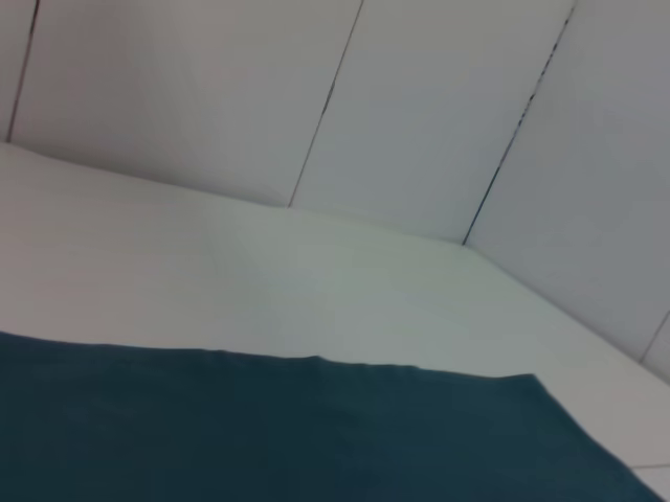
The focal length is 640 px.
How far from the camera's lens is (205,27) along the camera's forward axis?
32.43 inches

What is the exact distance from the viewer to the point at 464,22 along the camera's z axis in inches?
39.30

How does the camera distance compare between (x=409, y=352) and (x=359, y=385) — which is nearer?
(x=359, y=385)

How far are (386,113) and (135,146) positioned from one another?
1.278 ft

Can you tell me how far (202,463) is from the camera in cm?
38.0

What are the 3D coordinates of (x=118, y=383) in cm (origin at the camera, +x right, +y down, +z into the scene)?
(-13.7, 8.4, 42.2)

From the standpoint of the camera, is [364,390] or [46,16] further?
[46,16]

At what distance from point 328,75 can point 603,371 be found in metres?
0.553

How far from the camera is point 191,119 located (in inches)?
34.09

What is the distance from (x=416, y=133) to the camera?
1.049m

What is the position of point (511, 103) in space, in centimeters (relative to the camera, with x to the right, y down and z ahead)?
(31.7, -26.5, 111.4)

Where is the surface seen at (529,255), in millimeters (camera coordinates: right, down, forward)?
(344, 0, 1098)

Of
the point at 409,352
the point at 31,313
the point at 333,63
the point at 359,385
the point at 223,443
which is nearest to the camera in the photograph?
the point at 223,443

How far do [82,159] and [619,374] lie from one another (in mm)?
747

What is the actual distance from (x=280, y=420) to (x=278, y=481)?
0.063 metres

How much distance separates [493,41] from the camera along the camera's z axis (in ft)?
3.410

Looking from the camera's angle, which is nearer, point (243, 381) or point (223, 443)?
point (223, 443)

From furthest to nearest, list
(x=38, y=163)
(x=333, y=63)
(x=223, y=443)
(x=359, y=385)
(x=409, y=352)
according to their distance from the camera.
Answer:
(x=333, y=63) > (x=38, y=163) > (x=409, y=352) > (x=359, y=385) > (x=223, y=443)

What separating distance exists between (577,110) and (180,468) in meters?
0.918

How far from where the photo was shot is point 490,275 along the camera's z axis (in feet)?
3.516

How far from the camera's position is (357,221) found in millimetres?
1073

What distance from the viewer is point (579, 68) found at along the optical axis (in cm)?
106.1

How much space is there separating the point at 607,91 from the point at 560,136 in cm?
9.9
